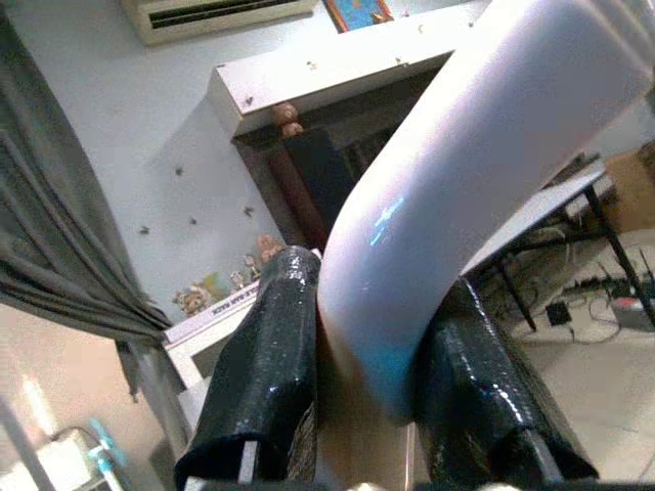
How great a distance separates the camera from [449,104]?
0.061 meters

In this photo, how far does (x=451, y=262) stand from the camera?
0.062 metres

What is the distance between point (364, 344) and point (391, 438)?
0.070ft

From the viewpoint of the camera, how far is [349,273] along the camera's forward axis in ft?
0.210

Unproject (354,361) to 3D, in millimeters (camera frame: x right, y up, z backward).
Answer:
(4, -20, -67)

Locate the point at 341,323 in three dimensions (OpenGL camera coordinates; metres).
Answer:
(0.002, -0.013, -0.066)

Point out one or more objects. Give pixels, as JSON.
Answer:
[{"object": "white broom handle", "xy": [482, 174]}]

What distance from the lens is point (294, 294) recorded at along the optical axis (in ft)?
0.237

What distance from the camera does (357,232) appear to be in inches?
2.52

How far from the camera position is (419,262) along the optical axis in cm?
6.1

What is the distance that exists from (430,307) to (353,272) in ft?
0.043

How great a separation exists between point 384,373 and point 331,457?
0.021m

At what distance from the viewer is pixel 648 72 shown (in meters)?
0.072

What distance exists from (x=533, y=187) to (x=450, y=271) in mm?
19

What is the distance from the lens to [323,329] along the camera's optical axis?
6.8cm
